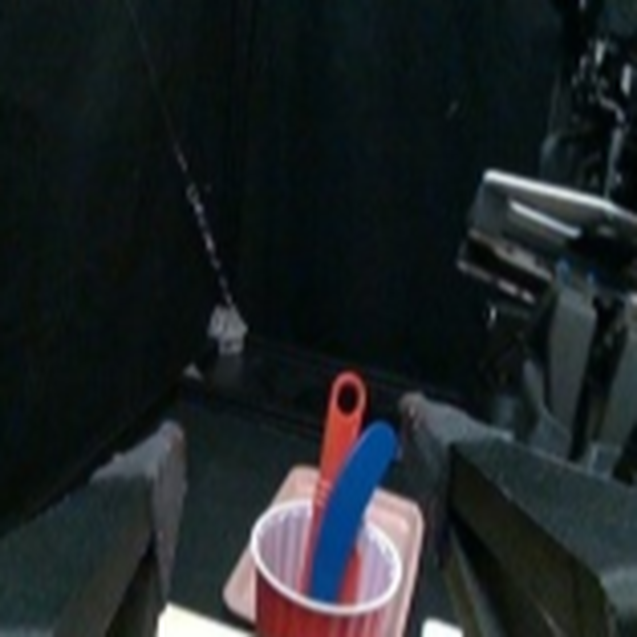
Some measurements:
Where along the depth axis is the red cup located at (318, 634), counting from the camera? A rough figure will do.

About 35 cm.

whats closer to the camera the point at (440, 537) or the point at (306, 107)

The point at (440, 537).

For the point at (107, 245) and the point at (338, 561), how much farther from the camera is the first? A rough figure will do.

About 24 cm.

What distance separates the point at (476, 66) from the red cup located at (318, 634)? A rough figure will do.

About 61 cm.

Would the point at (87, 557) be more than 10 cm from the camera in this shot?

Nope.

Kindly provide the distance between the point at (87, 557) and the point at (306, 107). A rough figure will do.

About 80 cm.

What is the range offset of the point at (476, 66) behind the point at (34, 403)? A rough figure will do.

About 25 cm.

